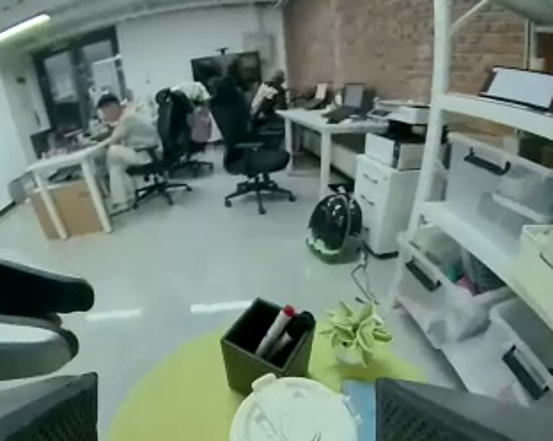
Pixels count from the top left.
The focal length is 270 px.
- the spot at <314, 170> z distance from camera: 11.3 feet
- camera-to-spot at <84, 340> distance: 3.7 feet
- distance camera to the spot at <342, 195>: 5.5 feet
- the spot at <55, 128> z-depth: 6.8 feet
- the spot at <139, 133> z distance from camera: 7.7 feet
